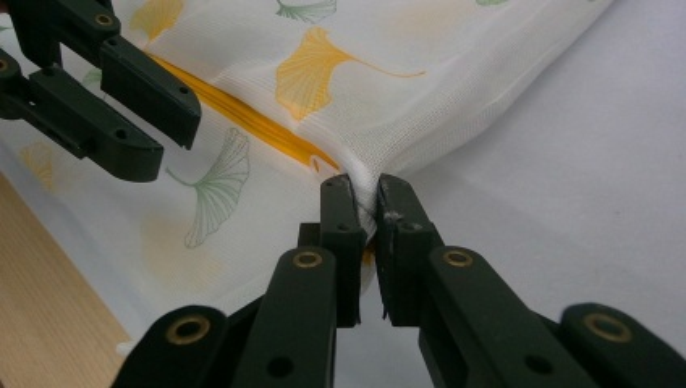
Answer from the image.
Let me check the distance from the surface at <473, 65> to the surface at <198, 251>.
About 14.3cm.
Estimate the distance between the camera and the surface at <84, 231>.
About 18.7cm.
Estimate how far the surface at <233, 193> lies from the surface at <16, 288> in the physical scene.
About 14.6cm.
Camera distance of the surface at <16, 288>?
About 20.0cm.
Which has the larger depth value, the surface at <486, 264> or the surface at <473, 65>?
The surface at <473, 65>.
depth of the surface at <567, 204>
About 13.6cm.
